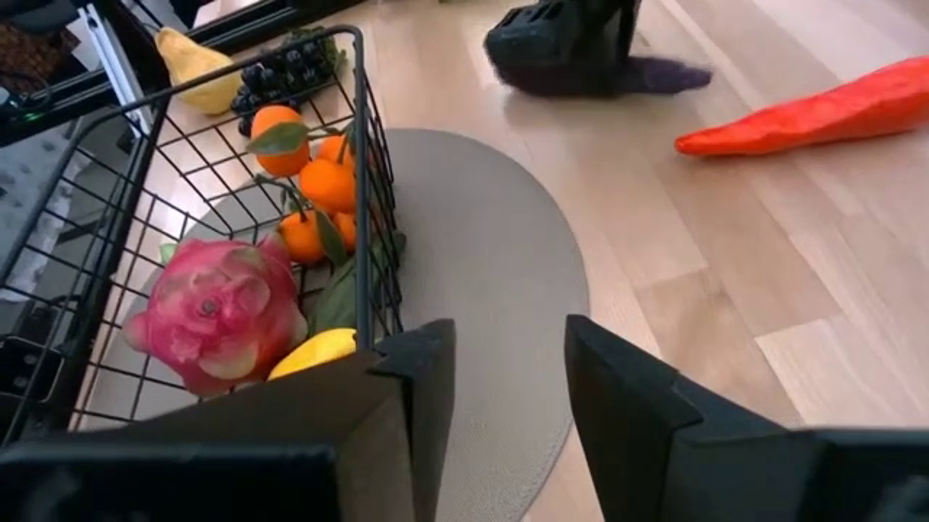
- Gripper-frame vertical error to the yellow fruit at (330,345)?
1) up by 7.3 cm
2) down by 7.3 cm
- 2
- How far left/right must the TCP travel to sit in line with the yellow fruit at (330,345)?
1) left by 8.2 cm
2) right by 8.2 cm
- 1
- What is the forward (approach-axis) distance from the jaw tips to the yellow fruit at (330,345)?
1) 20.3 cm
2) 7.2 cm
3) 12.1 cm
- 3
